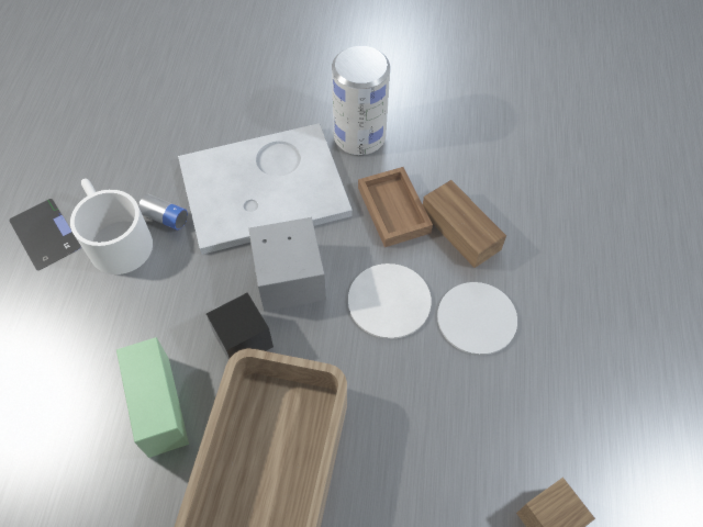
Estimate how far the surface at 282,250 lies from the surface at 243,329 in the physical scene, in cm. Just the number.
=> 9.4
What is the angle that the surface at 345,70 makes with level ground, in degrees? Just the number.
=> 1
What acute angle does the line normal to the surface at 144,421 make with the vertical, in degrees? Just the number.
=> 0
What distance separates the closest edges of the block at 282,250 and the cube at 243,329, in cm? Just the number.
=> 1.1
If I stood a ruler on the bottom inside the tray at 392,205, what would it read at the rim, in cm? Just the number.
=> 1.2
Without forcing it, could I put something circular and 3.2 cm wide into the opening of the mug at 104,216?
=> Yes.
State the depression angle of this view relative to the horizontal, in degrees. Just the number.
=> 60
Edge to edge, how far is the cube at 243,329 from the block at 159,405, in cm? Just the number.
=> 5.2
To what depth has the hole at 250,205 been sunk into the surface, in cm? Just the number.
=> 0.3
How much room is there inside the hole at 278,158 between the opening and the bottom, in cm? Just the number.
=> 0.5
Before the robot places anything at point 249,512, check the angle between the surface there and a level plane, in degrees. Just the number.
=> 0
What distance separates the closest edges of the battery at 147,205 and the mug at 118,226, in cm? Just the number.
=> 0.7
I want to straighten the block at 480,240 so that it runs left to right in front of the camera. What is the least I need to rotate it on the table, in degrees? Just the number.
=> 54
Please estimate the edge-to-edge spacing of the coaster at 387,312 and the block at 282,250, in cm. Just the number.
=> 2.4
